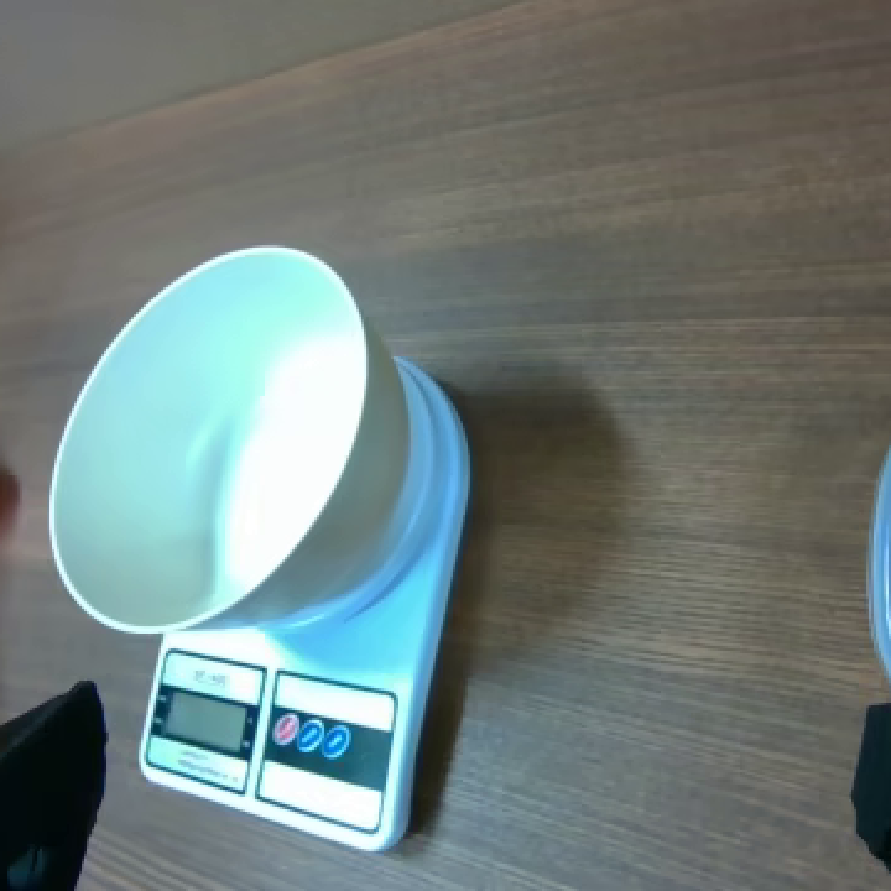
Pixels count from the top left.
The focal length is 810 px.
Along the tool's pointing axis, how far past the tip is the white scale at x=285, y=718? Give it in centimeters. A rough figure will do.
20 cm
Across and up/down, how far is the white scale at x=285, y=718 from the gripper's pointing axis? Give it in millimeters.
left by 93 mm, down by 184 mm
